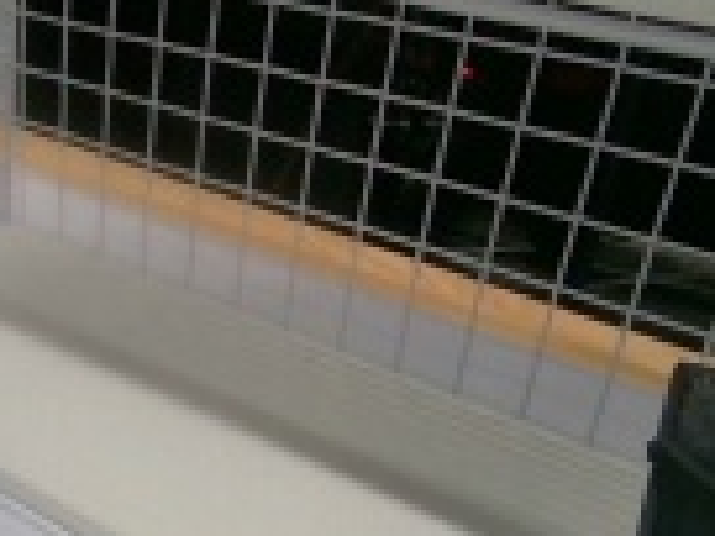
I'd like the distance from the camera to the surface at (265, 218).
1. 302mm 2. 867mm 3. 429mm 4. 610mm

4.

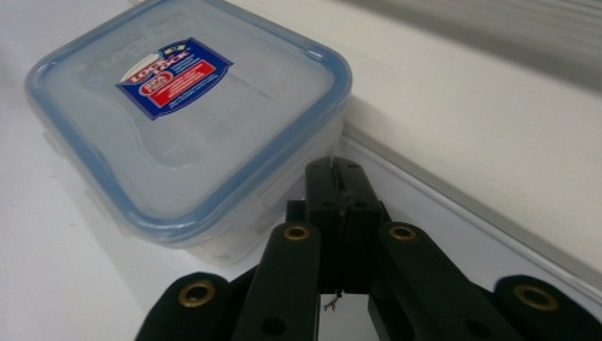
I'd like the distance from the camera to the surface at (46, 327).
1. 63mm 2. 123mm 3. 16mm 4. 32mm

2.

